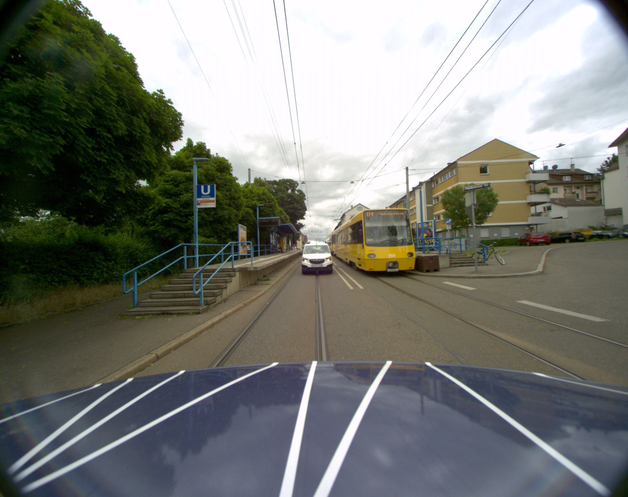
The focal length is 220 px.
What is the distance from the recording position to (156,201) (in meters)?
7.23

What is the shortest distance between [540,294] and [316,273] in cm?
974

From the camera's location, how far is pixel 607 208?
3764 cm

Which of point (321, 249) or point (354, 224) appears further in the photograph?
point (321, 249)

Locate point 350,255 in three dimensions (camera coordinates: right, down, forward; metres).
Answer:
(2.26, 0.30, 14.10)

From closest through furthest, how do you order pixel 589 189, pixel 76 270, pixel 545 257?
pixel 76 270
pixel 545 257
pixel 589 189

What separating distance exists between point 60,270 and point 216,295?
4.94 m

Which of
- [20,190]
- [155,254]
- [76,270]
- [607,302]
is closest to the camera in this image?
[20,190]

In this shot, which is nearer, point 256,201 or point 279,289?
point 279,289

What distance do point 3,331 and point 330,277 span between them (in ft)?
33.8

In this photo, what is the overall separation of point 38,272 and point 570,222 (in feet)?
187

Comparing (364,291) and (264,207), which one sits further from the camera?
(264,207)

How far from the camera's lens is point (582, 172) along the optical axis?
51.4 meters

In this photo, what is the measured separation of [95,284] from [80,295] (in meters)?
0.66

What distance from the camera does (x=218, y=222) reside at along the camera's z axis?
11170 millimetres

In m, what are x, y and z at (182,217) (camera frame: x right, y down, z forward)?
(-6.06, -1.52, 10.03)

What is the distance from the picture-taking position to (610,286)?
6.81 meters

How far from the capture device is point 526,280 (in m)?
8.28

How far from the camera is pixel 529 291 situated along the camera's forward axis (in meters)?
6.90

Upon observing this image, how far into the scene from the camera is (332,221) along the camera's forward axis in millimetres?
32419

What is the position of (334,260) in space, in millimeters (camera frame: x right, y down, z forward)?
(2097, 998, 23872)

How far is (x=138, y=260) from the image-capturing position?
9287 millimetres

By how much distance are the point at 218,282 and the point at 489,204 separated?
20507 millimetres
